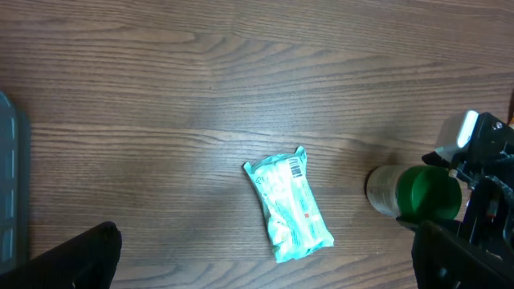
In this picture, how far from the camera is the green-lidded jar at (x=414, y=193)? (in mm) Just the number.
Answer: 278
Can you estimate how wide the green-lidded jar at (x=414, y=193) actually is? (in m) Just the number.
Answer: 0.059
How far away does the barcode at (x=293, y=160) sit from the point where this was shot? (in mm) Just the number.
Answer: 320
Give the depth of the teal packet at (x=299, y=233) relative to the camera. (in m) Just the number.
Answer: 0.309
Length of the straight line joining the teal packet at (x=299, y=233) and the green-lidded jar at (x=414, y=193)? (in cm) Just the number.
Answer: 13.4
